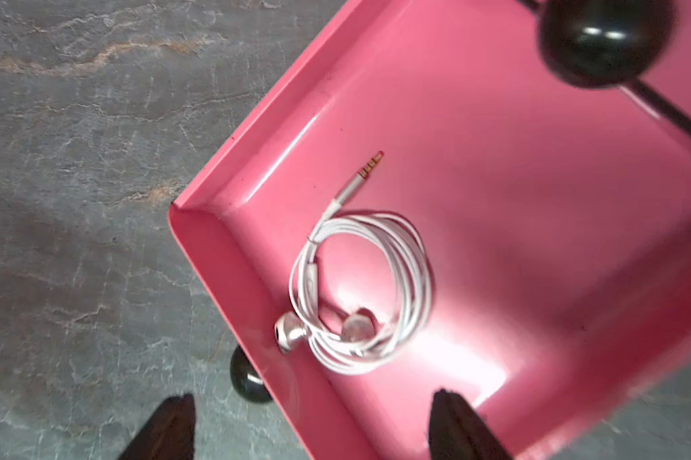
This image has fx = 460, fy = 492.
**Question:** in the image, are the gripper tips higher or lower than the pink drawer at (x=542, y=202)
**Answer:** The gripper tips are lower in the image.

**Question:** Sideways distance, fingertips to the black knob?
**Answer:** 70 mm right to line up with the black knob.

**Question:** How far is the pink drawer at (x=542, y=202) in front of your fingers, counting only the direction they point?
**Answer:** About 103 mm, forward only.

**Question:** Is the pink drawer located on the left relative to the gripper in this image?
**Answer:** No

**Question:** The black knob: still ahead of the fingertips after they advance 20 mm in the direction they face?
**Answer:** Yes

